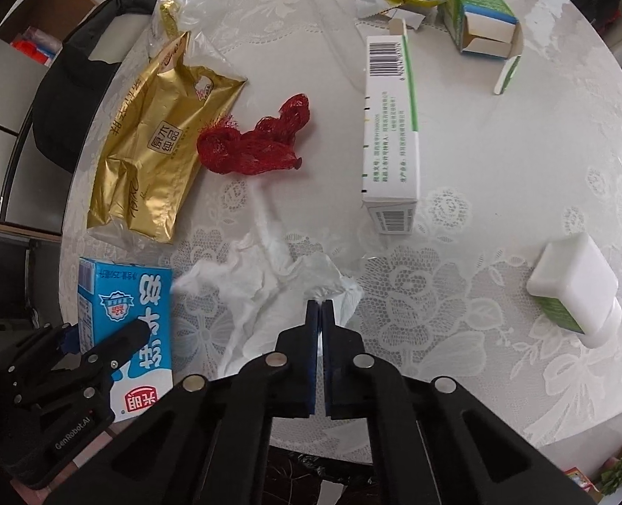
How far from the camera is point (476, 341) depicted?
0.12m

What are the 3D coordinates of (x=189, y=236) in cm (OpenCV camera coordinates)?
(-9.1, -1.2, 18.0)

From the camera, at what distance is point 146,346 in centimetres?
13.9

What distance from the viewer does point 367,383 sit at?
7.0 centimetres

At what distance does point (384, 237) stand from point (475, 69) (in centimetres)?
15.7

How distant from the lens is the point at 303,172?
160mm

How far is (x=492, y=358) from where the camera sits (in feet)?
0.39

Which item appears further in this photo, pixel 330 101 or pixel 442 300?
pixel 330 101

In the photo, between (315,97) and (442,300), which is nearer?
(442,300)

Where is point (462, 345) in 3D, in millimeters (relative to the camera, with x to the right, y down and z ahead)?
(86, 54, 125)

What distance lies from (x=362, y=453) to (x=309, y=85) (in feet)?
0.86

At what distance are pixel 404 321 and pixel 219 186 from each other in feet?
0.50

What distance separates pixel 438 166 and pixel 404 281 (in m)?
0.07

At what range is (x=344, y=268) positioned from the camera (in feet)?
0.48

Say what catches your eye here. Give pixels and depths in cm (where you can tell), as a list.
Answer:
- crumpled white paper tissue (269, 299): 15.8 cm
- white lace-patterned tablecloth (485, 159)
- red mesh net (252, 142)
- white-and-green plastic bottle (574, 290)
- opened green-and-blue carton (477, 11)
- crinkled gold foil bag (154, 147): 16.0 cm

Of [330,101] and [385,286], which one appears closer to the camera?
[385,286]

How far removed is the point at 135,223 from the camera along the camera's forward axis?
0.492 ft

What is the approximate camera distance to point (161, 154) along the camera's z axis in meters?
0.17
